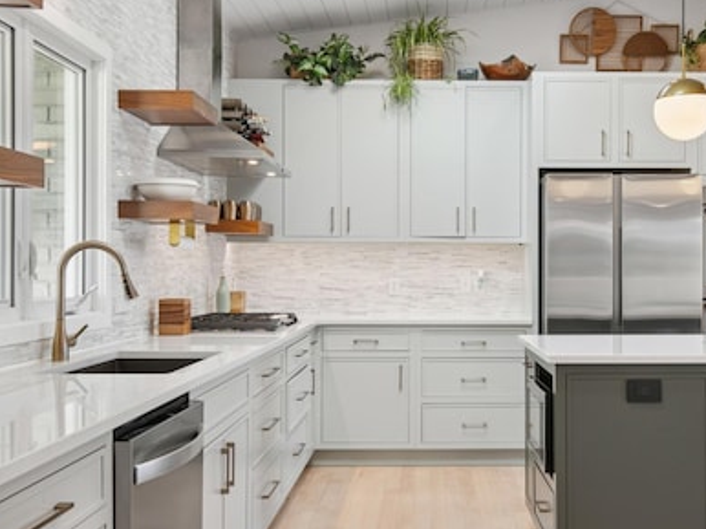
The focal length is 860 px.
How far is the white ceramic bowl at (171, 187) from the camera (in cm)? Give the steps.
Opposite edges: (133, 187), (200, 189)
Real size ~ 29.0 cm
Size in the image = sqrt((200 - 133)**2 + (189 - 187)**2) = 67 px
Depth = focal length * real size / size in the image = 860 * 29.0 / 67 = 372.2 cm
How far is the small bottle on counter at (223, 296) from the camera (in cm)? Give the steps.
Opposite edges: (223, 275), (222, 312)
Real size ~ 22.3 cm
Size in the image = sqrt((223 - 222)**2 + (312 - 275)**2) = 37 px
Depth = focal length * real size / size in the image = 860 * 22.3 / 37 = 518.3 cm
